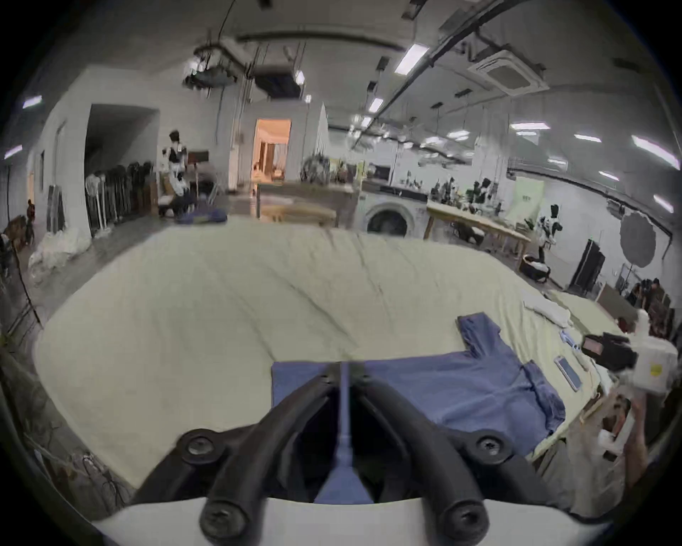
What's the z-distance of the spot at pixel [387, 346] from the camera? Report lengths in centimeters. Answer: 40.3 centimeters
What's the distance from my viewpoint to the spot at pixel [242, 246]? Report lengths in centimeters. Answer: 69.1 centimeters
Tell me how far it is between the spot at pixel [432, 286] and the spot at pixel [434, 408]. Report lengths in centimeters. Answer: 45.3 centimeters
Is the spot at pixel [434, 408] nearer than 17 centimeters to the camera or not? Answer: No
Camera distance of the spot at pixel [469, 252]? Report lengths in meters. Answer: 1.149 meters
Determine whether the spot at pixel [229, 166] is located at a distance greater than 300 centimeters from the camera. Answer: Yes
